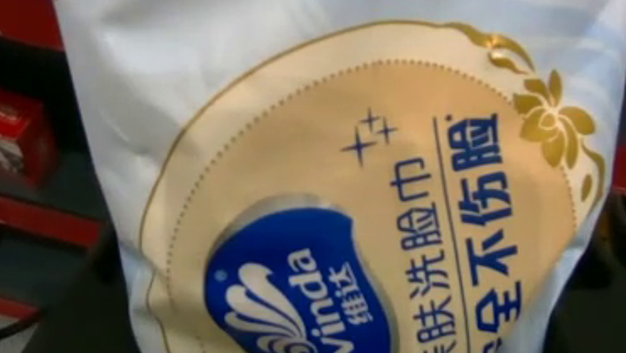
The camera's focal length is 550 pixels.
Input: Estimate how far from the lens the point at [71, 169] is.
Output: Looks like 78.3 cm.
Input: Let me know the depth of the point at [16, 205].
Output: Depth: 75.4 cm.
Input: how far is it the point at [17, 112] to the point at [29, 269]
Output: About 51.5 cm, straight-line.
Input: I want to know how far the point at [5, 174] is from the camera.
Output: Somewhere near 74.4 cm.
